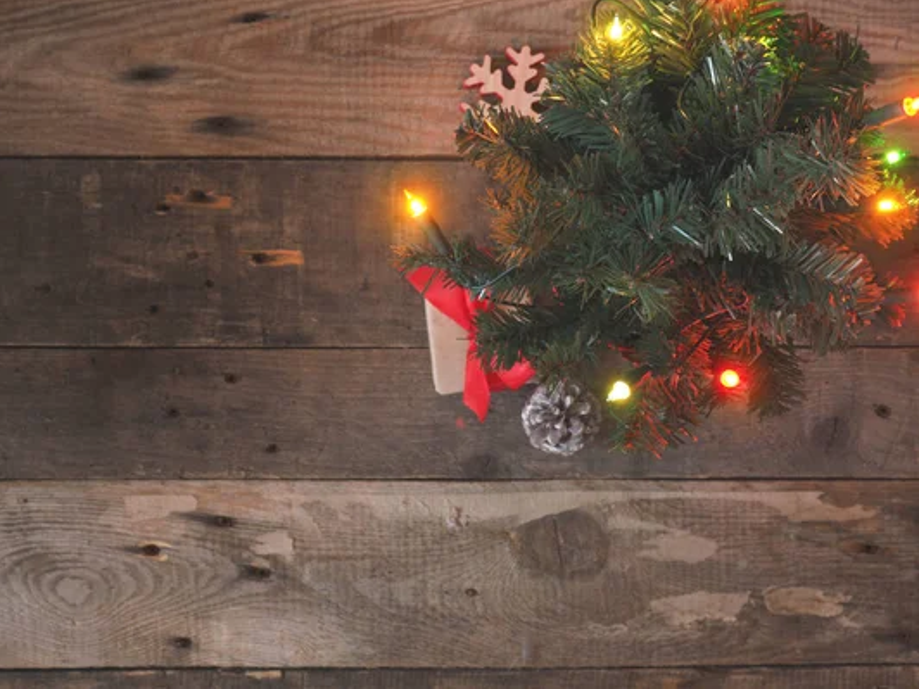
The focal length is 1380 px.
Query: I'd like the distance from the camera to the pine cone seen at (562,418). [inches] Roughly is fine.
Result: 37 inches
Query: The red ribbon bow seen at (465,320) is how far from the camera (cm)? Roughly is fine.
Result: 92 centimetres
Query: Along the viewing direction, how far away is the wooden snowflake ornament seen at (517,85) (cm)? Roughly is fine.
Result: 94 centimetres
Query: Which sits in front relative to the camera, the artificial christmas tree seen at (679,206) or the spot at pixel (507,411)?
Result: the artificial christmas tree seen at (679,206)
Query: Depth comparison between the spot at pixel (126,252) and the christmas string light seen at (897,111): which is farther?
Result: the spot at pixel (126,252)
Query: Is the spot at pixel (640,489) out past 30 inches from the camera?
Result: yes
